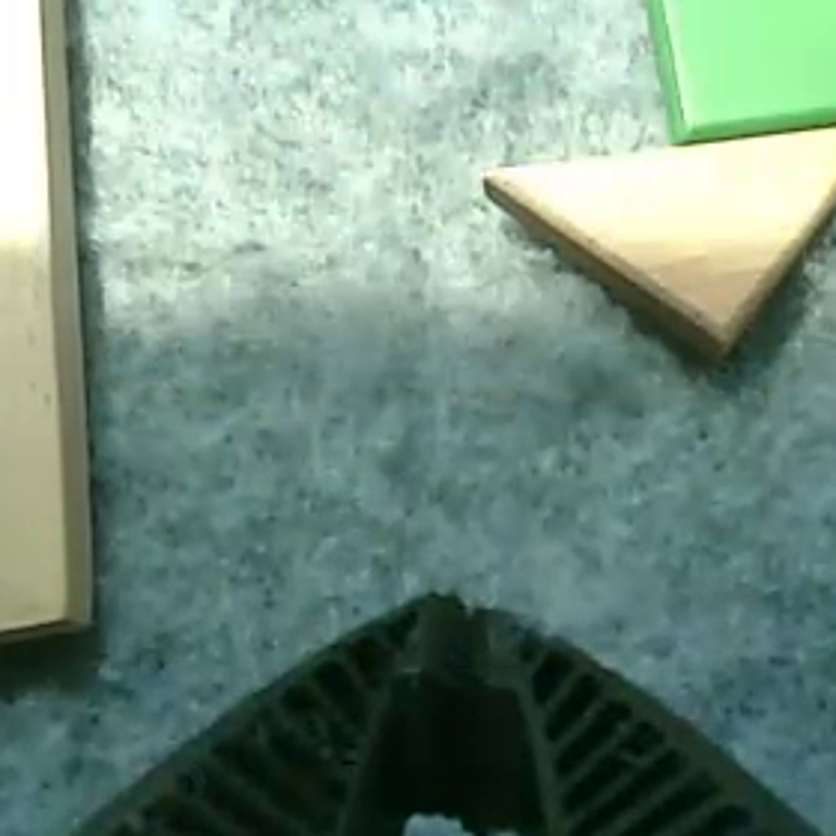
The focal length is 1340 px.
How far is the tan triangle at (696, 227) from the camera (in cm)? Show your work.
Real size ≈ 2.5 cm
Edges: (687, 148), (712, 355)
Apparent size = sqrt((712 - 687)^2 + (355 - 148)^2) = 209 px
Distance from the camera = focal length * real size / apparent size = 1340 * 2.5 / 209 = 16.0 cm
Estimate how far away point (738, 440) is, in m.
0.156
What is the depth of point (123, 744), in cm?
14.9
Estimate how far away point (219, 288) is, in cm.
16.4
